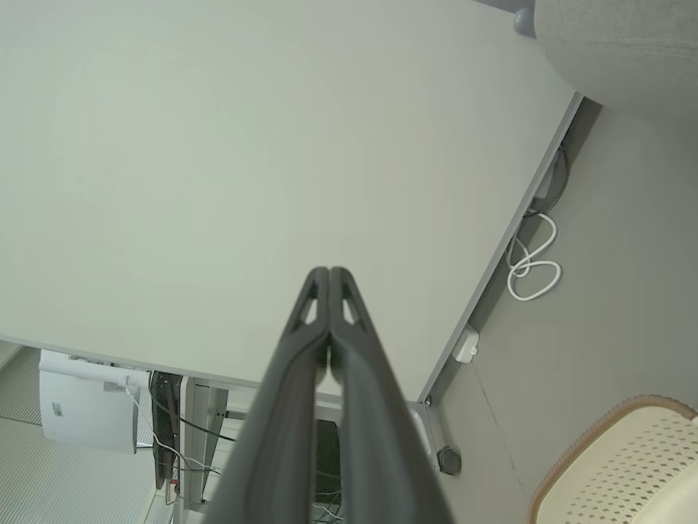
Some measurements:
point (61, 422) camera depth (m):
1.215
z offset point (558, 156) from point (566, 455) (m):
0.331
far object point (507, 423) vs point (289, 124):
point (507, 423)
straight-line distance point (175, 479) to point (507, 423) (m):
1.282
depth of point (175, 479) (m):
1.351
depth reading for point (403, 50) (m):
0.606
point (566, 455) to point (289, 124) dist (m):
0.651
